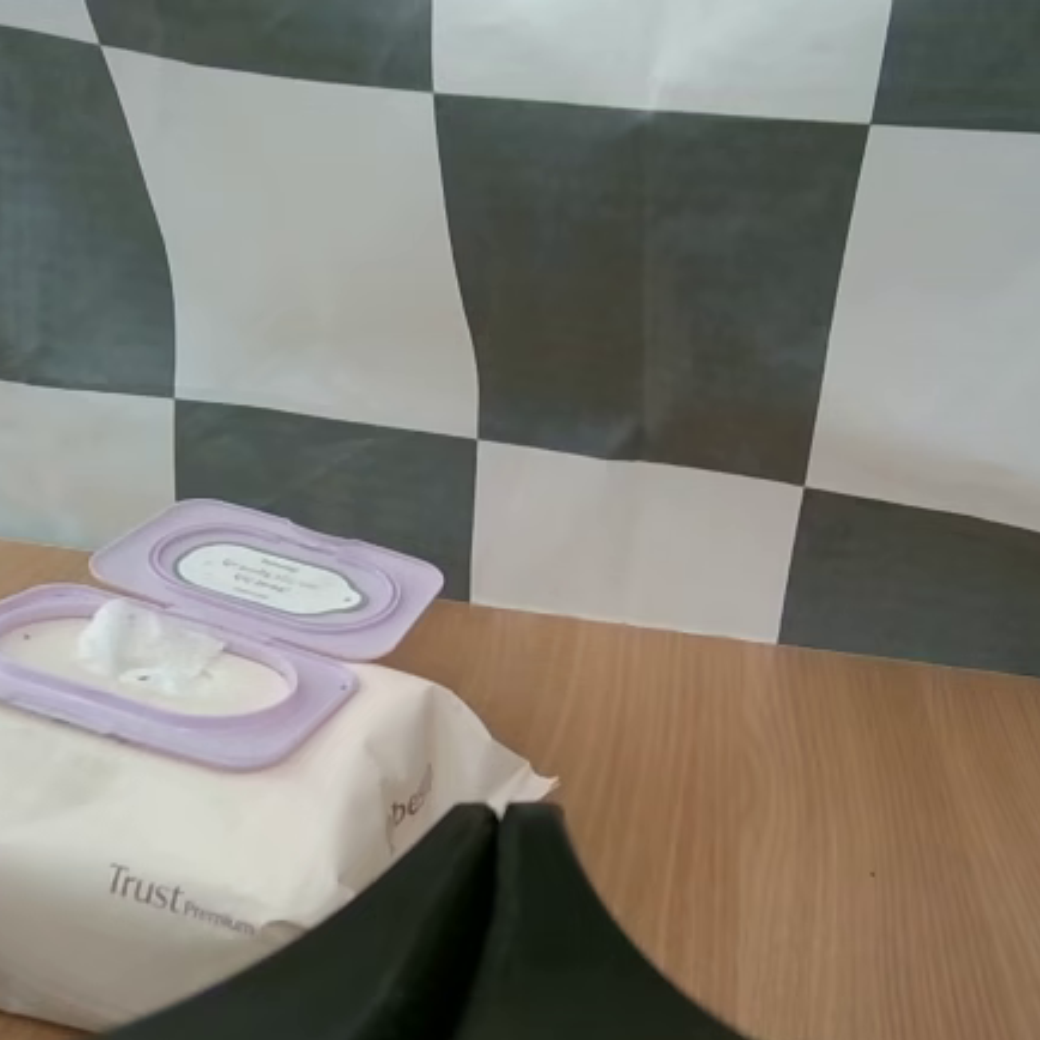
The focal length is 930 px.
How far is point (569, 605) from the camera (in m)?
0.47
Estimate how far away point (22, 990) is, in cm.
23.3
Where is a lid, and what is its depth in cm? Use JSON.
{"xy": [236, 569], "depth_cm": 33.6}
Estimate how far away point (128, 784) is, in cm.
23.0
